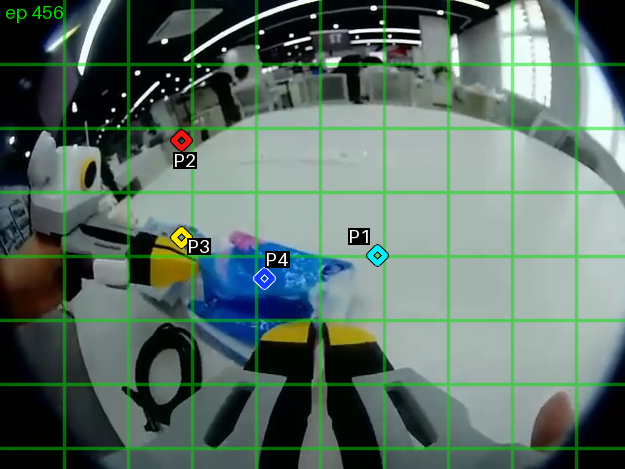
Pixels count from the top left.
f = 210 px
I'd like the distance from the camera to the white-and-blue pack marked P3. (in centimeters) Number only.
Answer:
27.6
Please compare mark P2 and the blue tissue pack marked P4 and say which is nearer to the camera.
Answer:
blue tissue pack marked P4
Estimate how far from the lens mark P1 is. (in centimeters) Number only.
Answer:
20.5
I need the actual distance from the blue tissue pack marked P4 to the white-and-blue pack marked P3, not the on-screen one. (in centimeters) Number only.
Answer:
21.4
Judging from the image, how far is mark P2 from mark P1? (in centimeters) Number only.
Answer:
639.6
